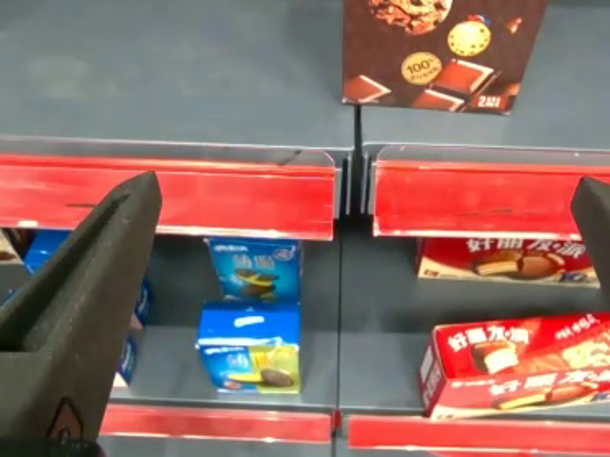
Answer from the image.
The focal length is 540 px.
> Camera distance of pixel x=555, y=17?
32.8 cm
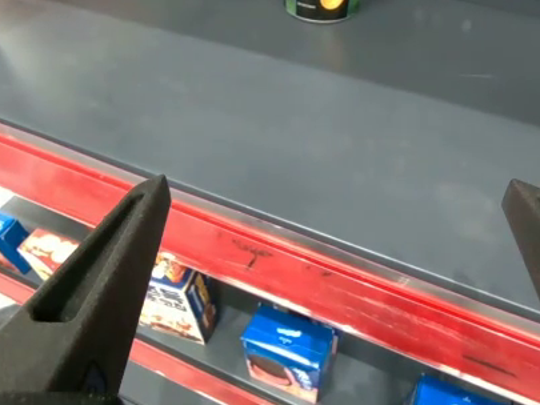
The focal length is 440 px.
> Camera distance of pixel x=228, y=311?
61.4 cm
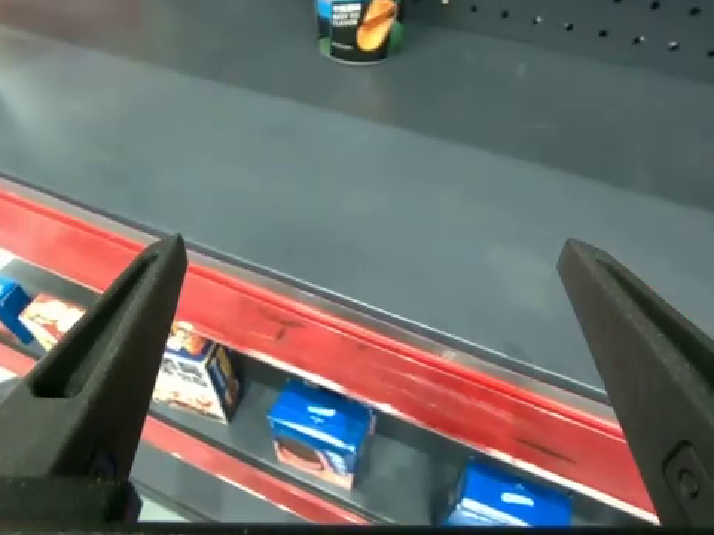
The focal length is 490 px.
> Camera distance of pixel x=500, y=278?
25.4 cm
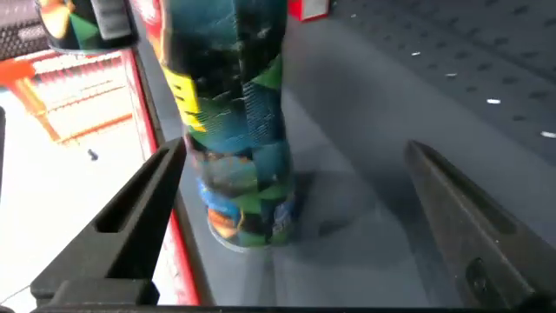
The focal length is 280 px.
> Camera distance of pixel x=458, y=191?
9.0 cm
